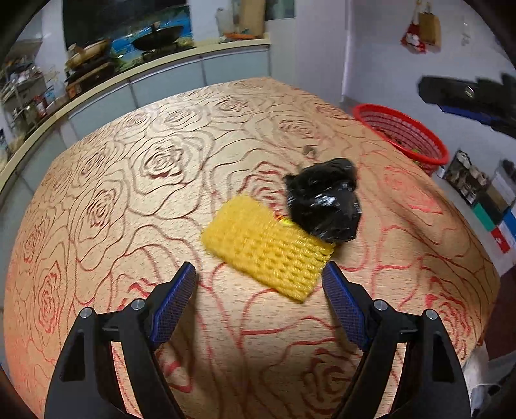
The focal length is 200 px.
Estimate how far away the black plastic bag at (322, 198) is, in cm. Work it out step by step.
True span ≈ 4.4 cm
Edge pixels: (319, 163), (328, 242)
Span in the image = √((328 − 319)² + (242 − 163)²) = 80 px
Depth = focal length × true span ÷ span in the image = 200 × 4.4 ÷ 80 = 11.0 cm
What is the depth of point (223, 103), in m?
0.311
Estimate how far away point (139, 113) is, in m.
0.349
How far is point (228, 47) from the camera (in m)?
0.732
